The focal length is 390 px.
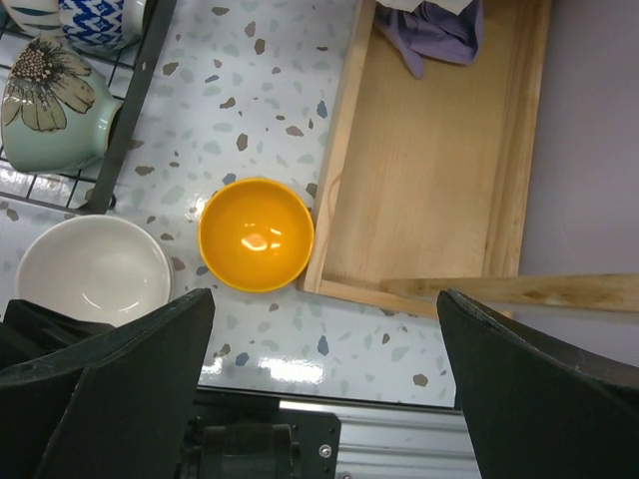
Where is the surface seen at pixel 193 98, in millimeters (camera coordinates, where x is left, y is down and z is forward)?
(150, -165, 436)

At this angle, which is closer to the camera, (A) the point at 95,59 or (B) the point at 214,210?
(B) the point at 214,210

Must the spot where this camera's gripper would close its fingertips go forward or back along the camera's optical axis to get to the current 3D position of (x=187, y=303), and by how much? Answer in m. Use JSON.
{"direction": "back", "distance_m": 0.026}

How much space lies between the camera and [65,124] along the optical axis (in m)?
0.310

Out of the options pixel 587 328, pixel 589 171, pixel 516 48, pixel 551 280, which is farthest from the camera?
pixel 516 48

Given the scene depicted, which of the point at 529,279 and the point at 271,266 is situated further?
the point at 271,266

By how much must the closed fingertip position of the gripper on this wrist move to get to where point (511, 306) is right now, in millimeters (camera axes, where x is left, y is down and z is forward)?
(-111, 19, 82)

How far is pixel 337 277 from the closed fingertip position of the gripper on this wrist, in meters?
0.295

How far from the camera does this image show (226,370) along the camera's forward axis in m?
0.415

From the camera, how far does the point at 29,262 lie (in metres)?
0.315

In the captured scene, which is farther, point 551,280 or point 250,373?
point 250,373

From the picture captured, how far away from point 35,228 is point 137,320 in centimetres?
37.6

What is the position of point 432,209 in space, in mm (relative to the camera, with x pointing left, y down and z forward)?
(-128, -44, 478)

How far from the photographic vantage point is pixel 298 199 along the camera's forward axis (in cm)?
39.1

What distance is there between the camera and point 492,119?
19.96 inches

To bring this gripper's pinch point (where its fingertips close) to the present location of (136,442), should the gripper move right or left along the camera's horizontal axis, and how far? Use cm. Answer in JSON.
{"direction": "left", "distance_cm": 4.3}

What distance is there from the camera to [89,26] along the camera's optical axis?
0.341m

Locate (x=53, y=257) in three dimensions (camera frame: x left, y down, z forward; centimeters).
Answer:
(23.4, 1.1, 33.1)

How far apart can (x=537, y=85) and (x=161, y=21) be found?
0.433 m

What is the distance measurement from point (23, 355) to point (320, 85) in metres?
0.395

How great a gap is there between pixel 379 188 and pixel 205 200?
20.0 cm

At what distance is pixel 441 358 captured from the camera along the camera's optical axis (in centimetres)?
46.7

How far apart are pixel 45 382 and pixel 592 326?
0.430 m

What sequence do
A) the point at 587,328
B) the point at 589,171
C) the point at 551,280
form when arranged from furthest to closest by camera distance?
the point at 589,171, the point at 587,328, the point at 551,280

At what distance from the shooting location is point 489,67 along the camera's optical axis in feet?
1.684

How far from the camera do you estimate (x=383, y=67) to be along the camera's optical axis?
482 mm

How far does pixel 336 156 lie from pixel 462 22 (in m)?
0.258
